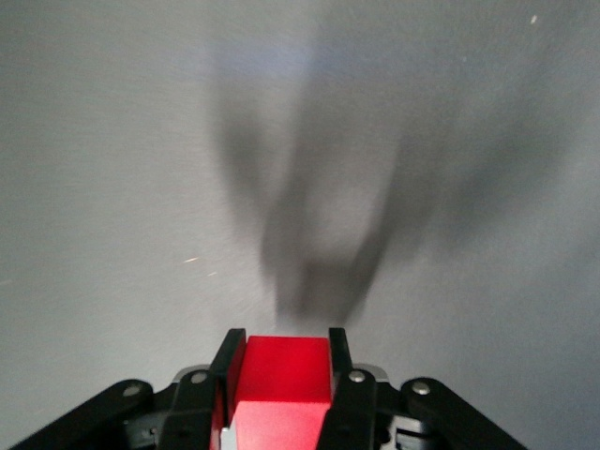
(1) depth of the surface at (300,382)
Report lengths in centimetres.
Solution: Approximately 13.0 cm.
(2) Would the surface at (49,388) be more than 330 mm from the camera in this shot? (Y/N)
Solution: N
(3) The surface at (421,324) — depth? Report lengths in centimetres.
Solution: The surface at (421,324) sits about 18.1 cm away.
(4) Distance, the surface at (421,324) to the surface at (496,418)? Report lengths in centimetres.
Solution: The distance is about 8.6 cm.
